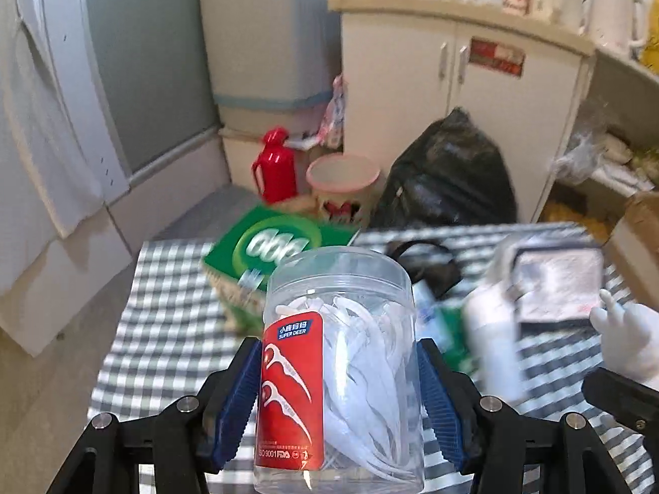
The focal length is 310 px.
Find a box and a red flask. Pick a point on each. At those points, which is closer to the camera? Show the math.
Box: pixel (239, 264), depth: about 20.4 cm
Red flask: pixel (275, 160), depth: about 93.7 cm
Compare the depths: 20.4 < 93.7
Closer to the camera: box
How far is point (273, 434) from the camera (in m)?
0.081
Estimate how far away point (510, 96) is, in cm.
63.1
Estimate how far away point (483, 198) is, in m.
0.733
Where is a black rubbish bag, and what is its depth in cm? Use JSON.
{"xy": [451, 176], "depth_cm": 75.0}
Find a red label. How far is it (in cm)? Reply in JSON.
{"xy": [289, 398], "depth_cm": 8.5}
